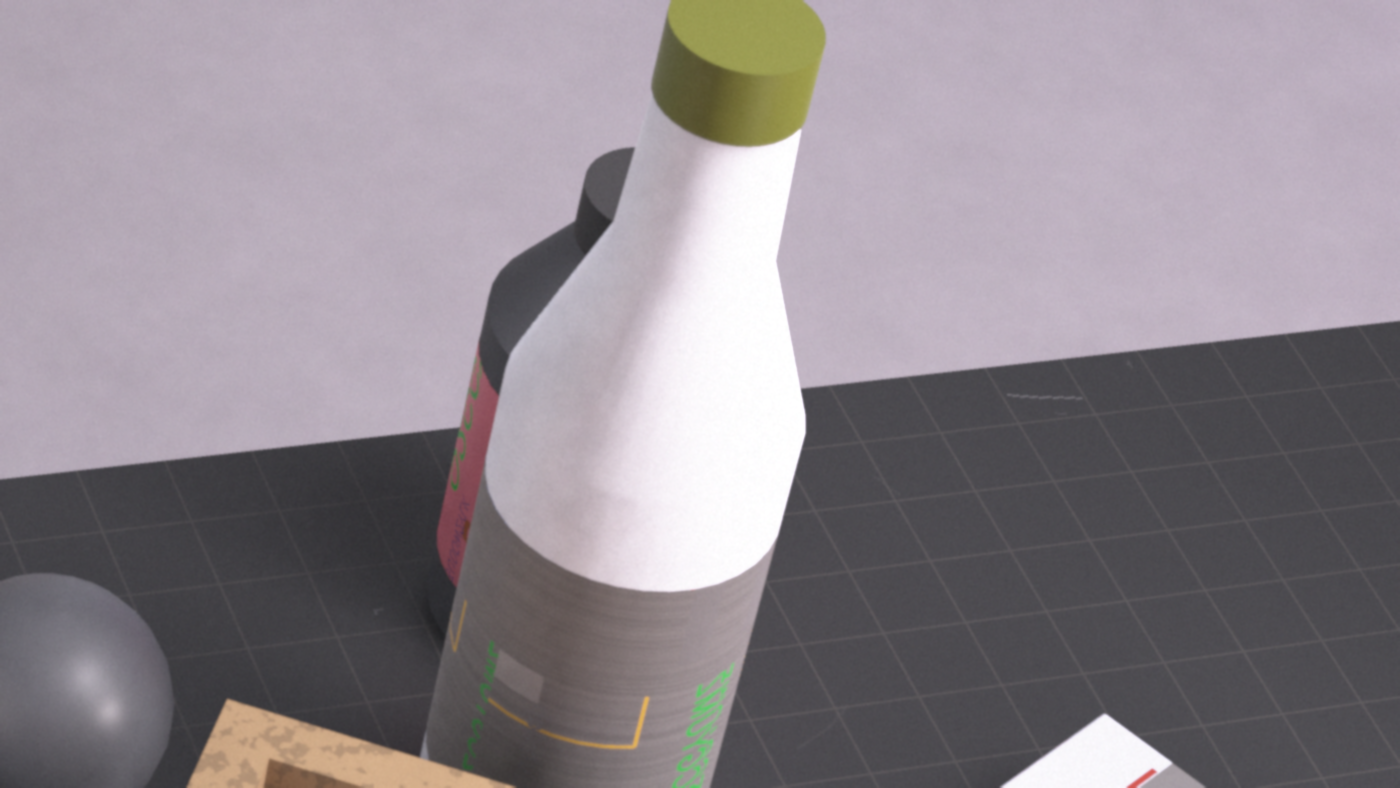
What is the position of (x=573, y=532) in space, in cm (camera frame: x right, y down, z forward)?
(-2.4, 2.7, 104.5)

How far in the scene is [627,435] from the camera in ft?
3.383

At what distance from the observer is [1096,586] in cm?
125.5

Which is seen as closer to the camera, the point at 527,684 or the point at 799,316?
the point at 527,684

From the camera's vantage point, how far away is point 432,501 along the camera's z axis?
1233 mm

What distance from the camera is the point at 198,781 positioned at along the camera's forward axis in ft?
3.427

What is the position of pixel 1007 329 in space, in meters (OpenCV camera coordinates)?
(0.146, -0.031, 2.556)

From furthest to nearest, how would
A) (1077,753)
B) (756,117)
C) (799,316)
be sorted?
(799,316) → (1077,753) → (756,117)

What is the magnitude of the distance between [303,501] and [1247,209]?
148.8 centimetres

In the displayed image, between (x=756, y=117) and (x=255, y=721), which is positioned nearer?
(x=756, y=117)

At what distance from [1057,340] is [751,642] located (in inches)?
53.17

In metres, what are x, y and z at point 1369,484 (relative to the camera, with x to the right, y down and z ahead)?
(0.162, 0.022, 1.303)

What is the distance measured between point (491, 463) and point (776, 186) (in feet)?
0.301

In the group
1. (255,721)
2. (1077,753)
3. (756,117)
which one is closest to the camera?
(756,117)

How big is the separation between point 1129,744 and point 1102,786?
16 mm

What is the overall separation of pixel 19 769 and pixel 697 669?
142 mm

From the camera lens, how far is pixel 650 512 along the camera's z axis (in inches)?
40.84

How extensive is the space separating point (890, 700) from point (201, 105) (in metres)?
1.400

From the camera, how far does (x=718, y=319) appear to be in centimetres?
102.4

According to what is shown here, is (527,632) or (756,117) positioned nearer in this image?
(756,117)

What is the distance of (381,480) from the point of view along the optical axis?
1235mm

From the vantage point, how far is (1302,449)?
1.308 meters

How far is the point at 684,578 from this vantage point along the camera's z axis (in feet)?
3.447
